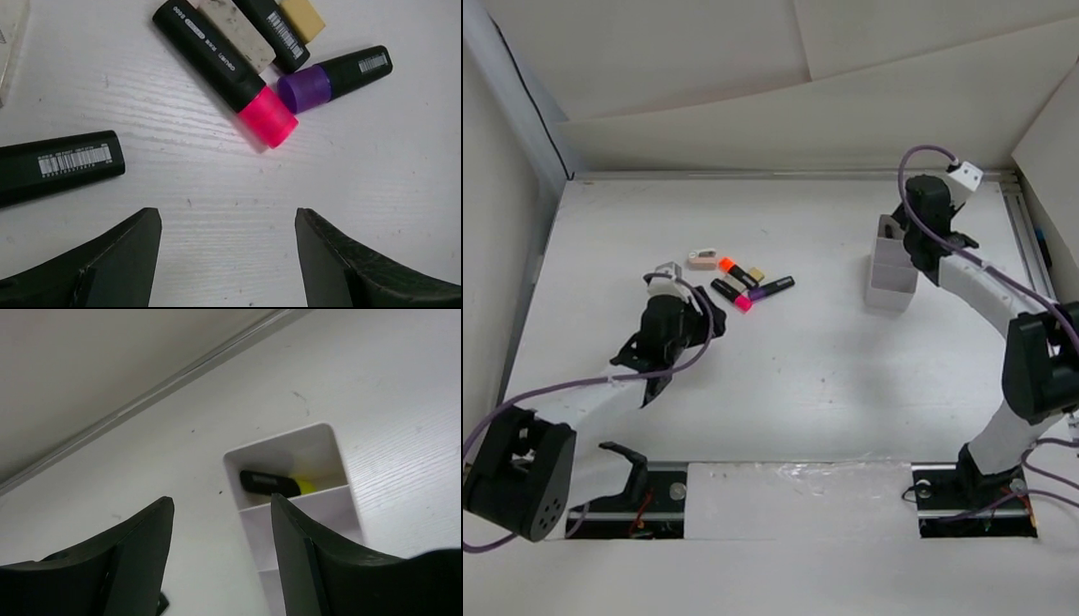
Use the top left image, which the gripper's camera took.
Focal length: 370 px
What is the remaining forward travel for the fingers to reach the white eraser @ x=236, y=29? 12.7 centimetres
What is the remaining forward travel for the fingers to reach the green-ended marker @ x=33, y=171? 2.4 centimetres
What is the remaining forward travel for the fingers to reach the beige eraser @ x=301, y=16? 15.4 centimetres
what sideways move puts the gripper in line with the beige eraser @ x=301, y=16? Right by 4.7 centimetres
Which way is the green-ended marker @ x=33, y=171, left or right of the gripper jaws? Left
